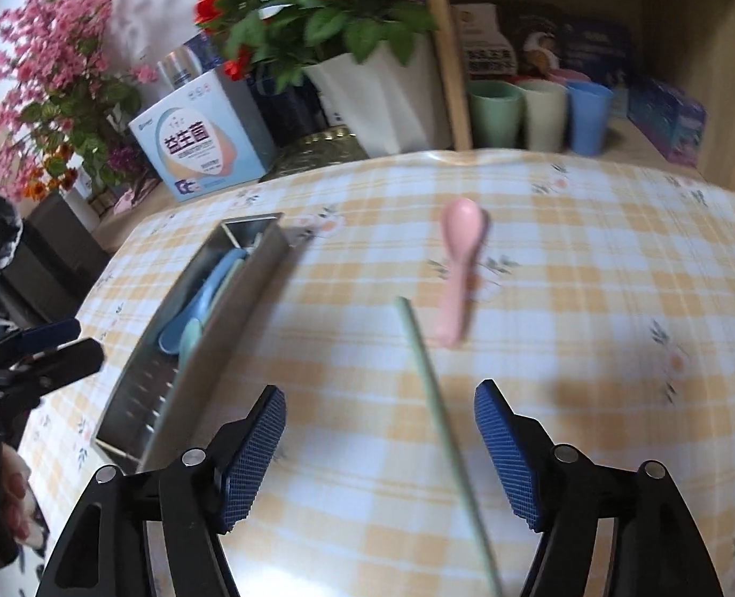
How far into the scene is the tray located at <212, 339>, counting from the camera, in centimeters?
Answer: 24.6 centimeters
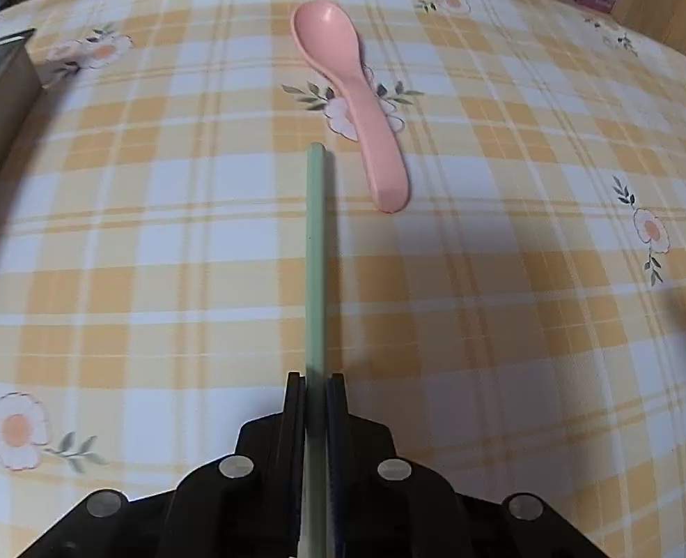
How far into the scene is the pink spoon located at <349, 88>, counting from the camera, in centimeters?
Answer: 20.9 centimeters
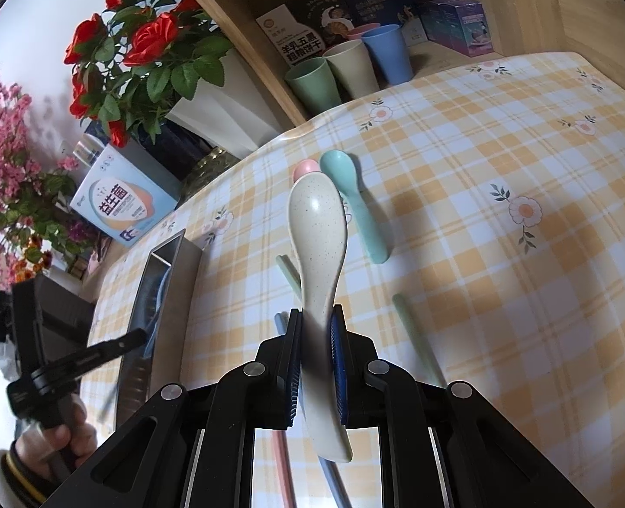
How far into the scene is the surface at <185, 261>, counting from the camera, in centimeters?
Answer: 31.1 centimeters
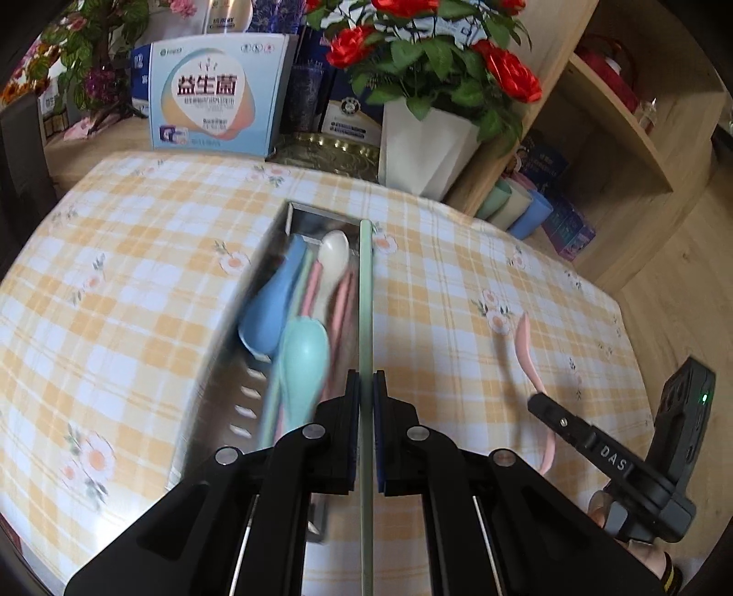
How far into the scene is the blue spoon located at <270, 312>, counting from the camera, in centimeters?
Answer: 22.6 centimeters
